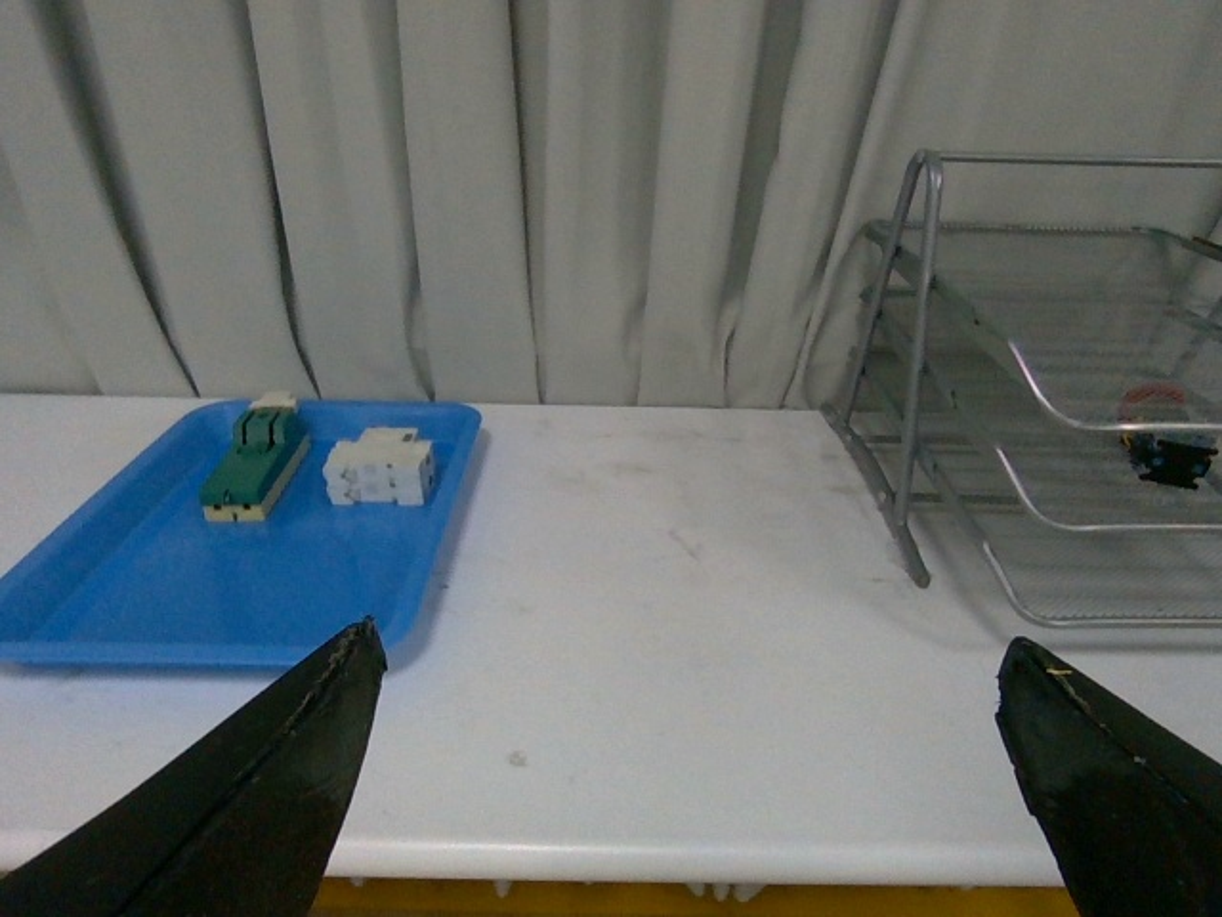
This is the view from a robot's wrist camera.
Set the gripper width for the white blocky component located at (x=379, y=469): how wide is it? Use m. around 0.083 meters
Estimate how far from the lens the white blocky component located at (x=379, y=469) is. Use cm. around 58.3 centimeters
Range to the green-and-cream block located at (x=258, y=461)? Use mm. around 592 millimeters
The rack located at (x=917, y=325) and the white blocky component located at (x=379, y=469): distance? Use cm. around 40.5 centimeters
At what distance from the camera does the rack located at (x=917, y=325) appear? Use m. around 0.522 meters
